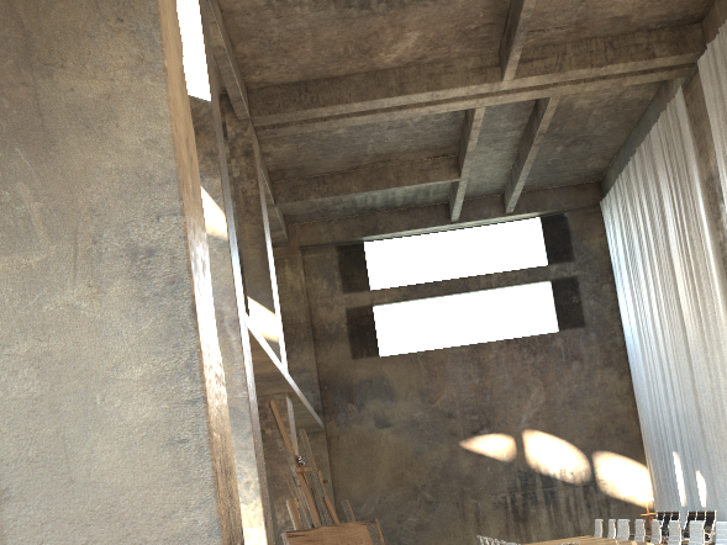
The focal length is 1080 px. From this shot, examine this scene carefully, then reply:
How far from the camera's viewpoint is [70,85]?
4695 millimetres

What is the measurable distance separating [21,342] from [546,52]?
1657 centimetres

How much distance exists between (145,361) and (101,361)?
0.18 metres

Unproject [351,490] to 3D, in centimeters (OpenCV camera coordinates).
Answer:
(-32, 559, 2747)

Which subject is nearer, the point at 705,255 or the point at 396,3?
the point at 396,3

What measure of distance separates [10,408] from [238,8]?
13.2m

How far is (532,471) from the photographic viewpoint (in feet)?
90.2

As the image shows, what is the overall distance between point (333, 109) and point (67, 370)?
1576 cm

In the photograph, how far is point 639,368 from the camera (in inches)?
1034

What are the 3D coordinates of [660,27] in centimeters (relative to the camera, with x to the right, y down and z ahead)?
(525, -429, 1983)

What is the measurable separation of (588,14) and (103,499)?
16.2 metres

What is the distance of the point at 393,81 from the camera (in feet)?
64.8

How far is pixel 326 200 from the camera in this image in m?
27.0

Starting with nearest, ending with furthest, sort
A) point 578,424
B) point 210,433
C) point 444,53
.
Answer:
point 210,433 < point 444,53 < point 578,424

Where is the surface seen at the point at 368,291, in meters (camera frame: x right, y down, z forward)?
(0.12, 0.52, 28.60)

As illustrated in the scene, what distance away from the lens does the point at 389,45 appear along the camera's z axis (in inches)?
742

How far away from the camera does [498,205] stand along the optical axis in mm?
28705

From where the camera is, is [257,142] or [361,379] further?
[361,379]

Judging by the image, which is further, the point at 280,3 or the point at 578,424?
the point at 578,424

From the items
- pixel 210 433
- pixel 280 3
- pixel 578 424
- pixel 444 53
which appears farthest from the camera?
pixel 578 424

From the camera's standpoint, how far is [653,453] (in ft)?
84.7

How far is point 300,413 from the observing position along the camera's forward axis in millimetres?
22378

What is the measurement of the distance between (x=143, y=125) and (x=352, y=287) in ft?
78.8
